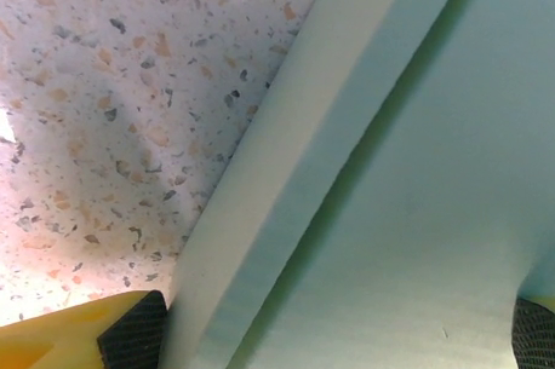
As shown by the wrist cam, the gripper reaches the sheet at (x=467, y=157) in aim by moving up.
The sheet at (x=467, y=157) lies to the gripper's right.
